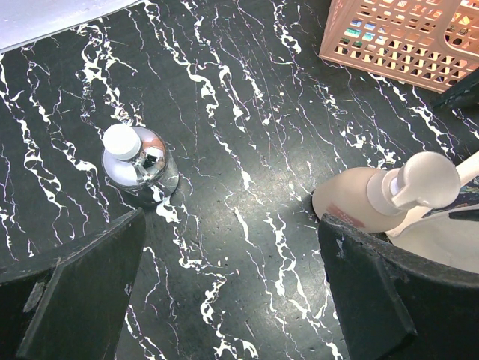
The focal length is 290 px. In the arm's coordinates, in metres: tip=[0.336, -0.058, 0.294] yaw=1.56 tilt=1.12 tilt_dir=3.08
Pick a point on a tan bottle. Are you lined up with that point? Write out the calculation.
Tan bottle: at (371, 199)
Where the gripper would land if it went straight down: (216, 243)
Gap right in the image ≈ 0.152 m
Gap up in the image ≈ 0.037 m
Image right, in the arm's axes = (cos(yaw), sin(yaw)) = (cos(1.56), sin(1.56)) = (0.011, 1.000)
Image up, in the arm's axes = (-sin(yaw), cos(yaw)) = (-1.000, 0.011)
Move = gap right × image right + gap up × image up = 0.152 × (0.011, 1.000) + 0.037 × (-1.000, 0.011) = (-0.035, 0.152) m
Target = tip + move = (0.336, -0.058) + (-0.035, 0.152) = (0.301, 0.094) m
Distance to move = √((-0.035)² + 0.152²) = 0.156 m
Lined up (within 0.02 m)? 0.156 ≥ 0.02, so no
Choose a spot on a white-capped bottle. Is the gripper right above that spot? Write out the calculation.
White-capped bottle: at (138, 164)
Where the gripper would land if it went straight down: (216, 243)
Gap right in the image ≈ -0.085 m
Gap up in the image ≈ 0.074 m
Image right, in the arm's axes = (cos(yaw), sin(yaw)) = (cos(1.56), sin(1.56)) = (0.011, 1.000)
Image up, in the arm's axes = (-sin(yaw), cos(yaw)) = (-1.000, 0.011)
Move = gap right × image right + gap up × image up = -0.085 × (0.011, 1.000) + 0.074 × (-1.000, 0.011) = (-0.075, -0.084) m
Target = tip + move = (0.336, -0.058) + (-0.075, -0.084) = (0.261, -0.142) m
Distance to move = √((-0.075)² + (-0.084)²) = 0.113 m
Lined up (within 0.02 m)? 0.113 ≥ 0.02, so no
